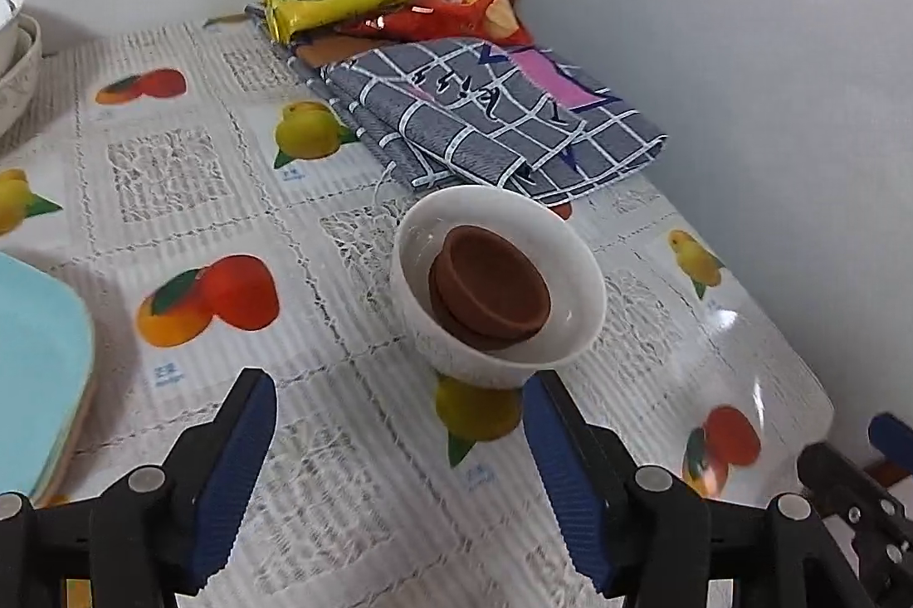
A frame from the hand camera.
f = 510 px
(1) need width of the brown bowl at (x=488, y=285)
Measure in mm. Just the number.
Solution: 67
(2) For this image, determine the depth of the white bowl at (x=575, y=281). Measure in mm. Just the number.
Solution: 288
